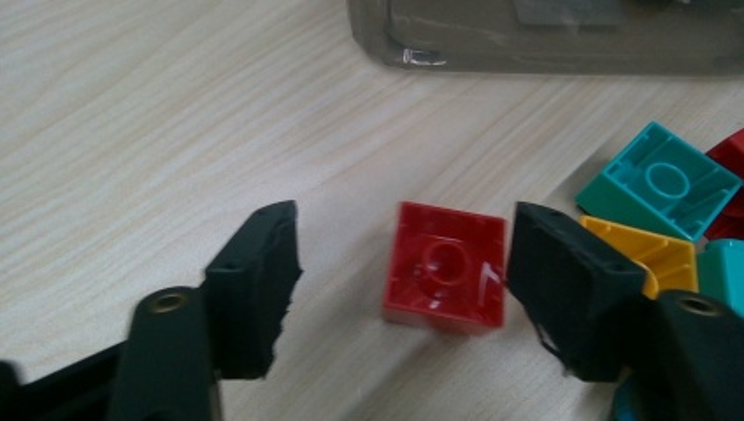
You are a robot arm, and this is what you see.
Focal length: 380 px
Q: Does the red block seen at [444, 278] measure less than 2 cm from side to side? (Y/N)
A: N
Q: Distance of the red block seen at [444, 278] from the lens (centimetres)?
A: 11 cm
